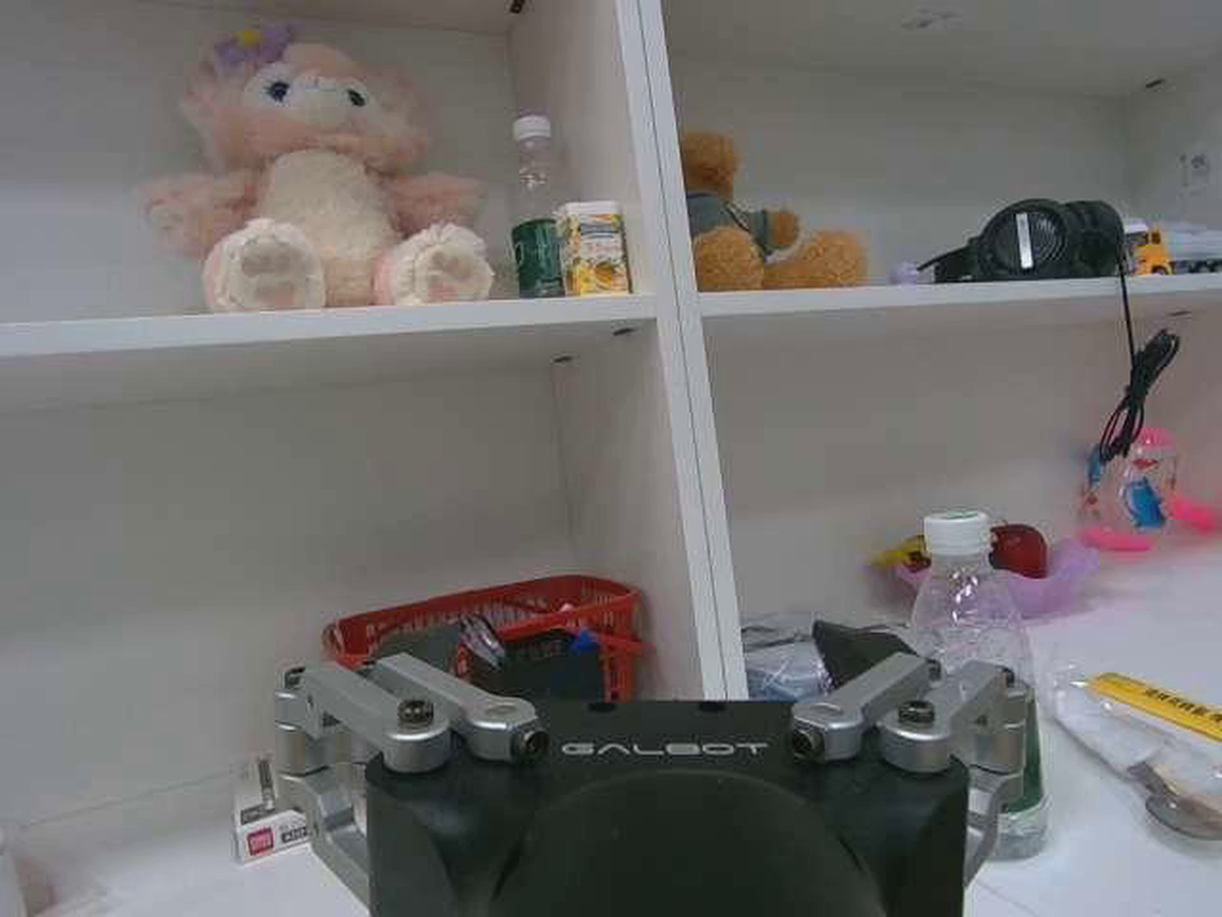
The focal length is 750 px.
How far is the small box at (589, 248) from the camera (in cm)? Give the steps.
Actual span ≈ 5.2 cm
Endpoints: (559, 253), (626, 244)
Apparent span = √((626 - 559)² + (253 - 244)²) = 68 px
Depth = focal length × actual span / apparent span = 750 × 5.2 / 68 = 57.4 cm
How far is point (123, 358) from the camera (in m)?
0.442
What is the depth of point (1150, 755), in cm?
43.1
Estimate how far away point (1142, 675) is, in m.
0.611
